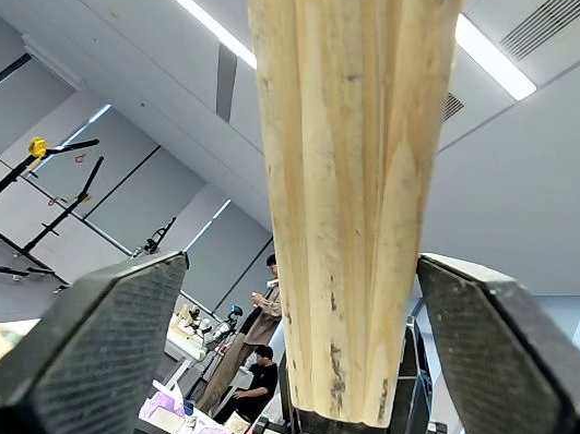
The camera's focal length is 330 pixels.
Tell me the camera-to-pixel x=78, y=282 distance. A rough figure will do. 0.07 metres.
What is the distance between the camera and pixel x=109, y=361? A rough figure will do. Estimated at 0.07 metres.
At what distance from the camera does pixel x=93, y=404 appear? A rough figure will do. That's 0.06 metres.
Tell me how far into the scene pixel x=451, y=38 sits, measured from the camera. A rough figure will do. Roughly 0.08 metres from the viewpoint.
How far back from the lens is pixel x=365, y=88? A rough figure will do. Around 0.08 metres.
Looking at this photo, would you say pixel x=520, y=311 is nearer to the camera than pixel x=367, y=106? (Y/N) Y
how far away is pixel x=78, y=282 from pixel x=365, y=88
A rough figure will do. Close to 0.08 metres.
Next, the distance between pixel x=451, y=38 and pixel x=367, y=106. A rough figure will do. They're about 0.02 metres apart.
